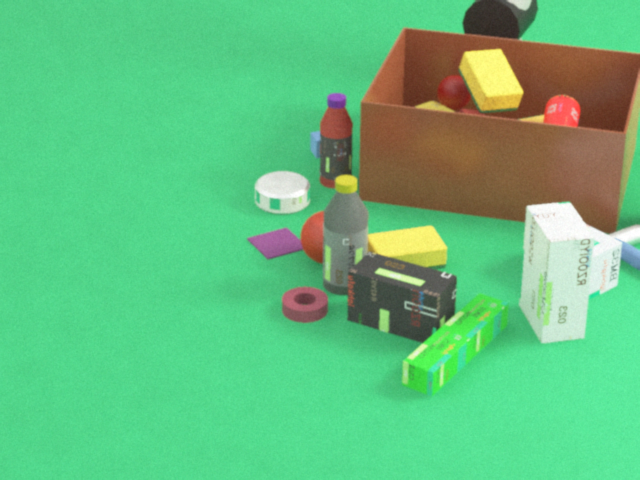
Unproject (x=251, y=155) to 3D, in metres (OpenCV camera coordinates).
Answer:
(-0.113, -0.139, 2.747)

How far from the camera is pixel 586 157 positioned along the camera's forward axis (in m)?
2.479

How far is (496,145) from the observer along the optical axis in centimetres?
250.8

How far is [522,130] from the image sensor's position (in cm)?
248.5

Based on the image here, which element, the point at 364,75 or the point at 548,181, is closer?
the point at 548,181

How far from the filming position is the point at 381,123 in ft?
8.335

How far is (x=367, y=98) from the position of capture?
2.557 m

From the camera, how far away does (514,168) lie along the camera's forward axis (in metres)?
2.519

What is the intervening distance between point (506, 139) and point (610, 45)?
734 mm

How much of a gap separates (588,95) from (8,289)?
3.309 feet

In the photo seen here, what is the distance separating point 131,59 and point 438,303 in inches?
42.15

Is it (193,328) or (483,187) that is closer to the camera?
(193,328)

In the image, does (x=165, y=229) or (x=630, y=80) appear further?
(x=630, y=80)

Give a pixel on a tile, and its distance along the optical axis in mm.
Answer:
(276, 243), 2493 mm

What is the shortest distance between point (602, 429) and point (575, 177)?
1.698ft

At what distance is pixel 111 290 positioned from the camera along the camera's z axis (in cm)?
238.2

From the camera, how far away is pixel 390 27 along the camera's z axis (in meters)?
3.215

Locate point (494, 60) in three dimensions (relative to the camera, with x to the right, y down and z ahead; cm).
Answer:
(27.8, -28.6, 266.1)
